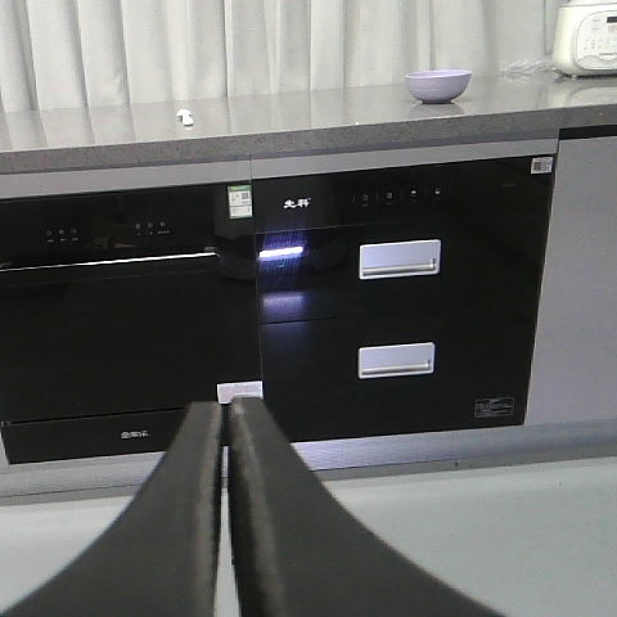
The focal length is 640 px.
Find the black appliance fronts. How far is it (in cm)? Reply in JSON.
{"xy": [120, 321], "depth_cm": 131.7}
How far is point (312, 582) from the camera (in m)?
0.064
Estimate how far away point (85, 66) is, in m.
1.722
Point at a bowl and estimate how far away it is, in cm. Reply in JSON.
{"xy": [438, 85], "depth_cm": 128.5}
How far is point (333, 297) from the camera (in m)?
1.321
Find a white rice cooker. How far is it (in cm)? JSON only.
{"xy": [602, 36], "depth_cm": 147.7}
